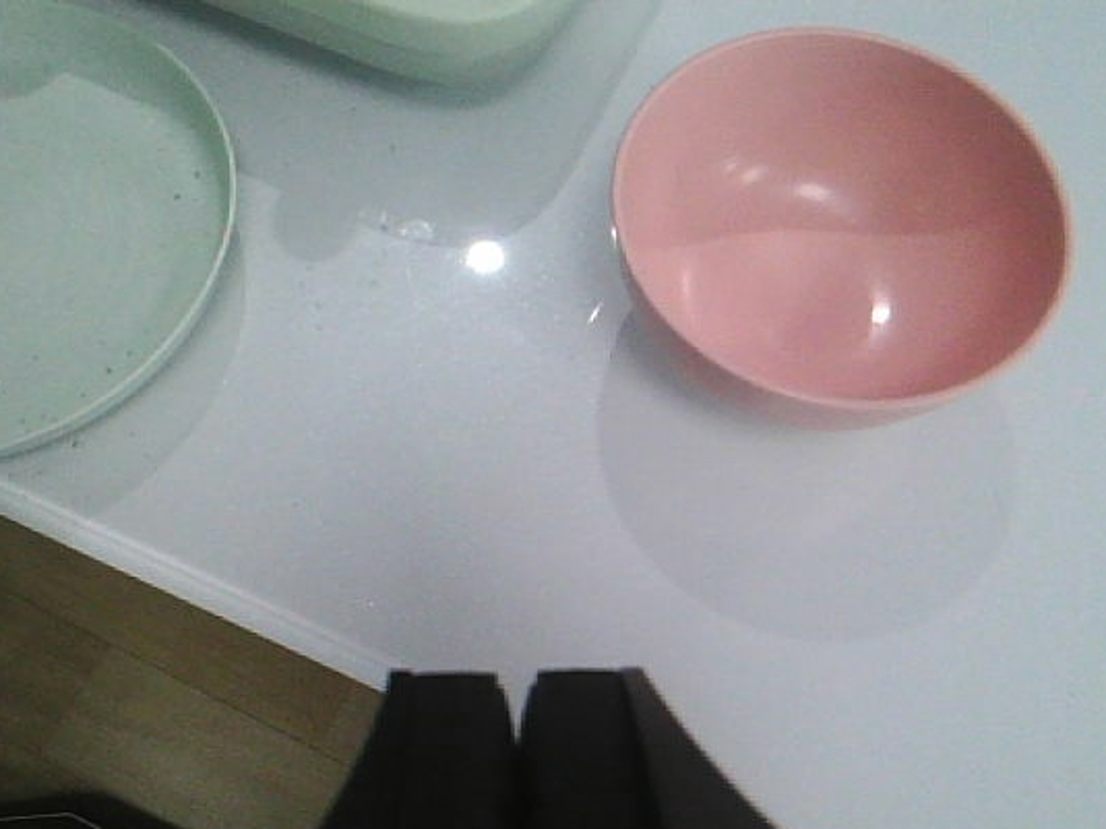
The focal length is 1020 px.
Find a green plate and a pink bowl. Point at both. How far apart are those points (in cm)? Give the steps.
Green plate: pixel (38, 160), depth ≈ 36.4 cm
Pink bowl: pixel (842, 218), depth ≈ 35.5 cm
Gap across the image ≈ 28.3 cm
Depth gap = 36.4 − 35.5 = 0.9 cm
Straight-line distance = √(gap across the image² + depth gap²) = √(28.3² + 0.9²) = 28.3 cm
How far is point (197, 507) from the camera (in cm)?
32.3
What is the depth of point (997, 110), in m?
0.311
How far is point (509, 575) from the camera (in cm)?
31.9
